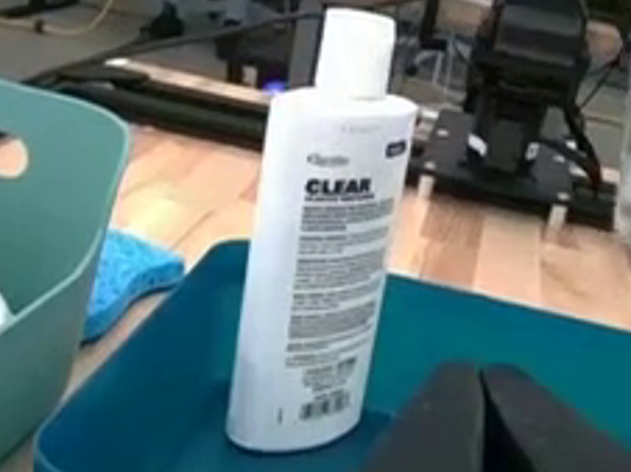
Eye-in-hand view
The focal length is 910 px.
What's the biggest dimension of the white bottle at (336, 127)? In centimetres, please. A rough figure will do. 18
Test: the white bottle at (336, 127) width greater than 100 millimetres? no
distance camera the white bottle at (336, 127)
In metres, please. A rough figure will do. 0.33
